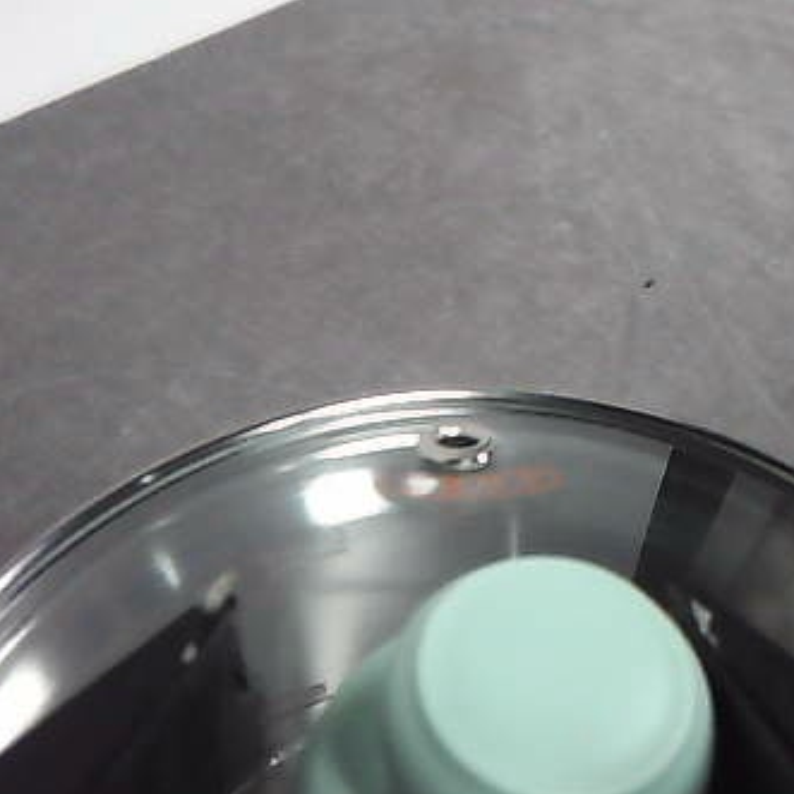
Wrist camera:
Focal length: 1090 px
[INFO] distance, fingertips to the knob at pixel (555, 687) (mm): 36
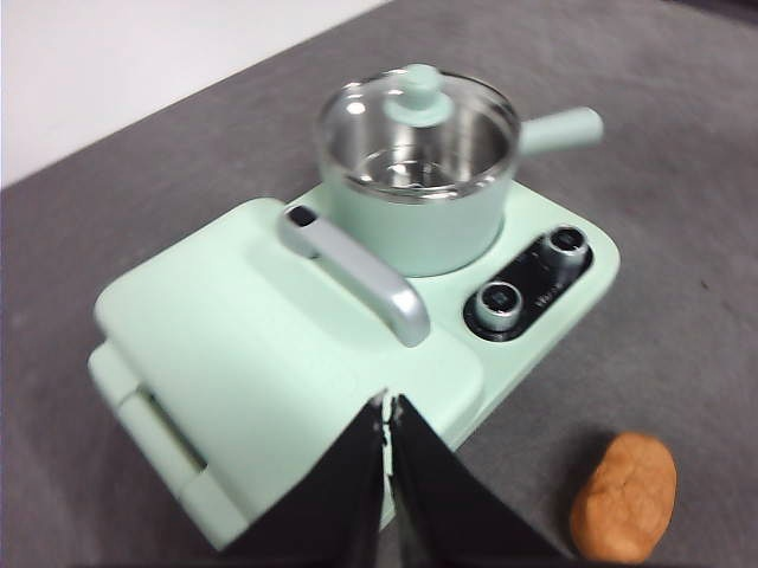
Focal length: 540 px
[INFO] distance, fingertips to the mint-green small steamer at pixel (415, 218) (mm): 260
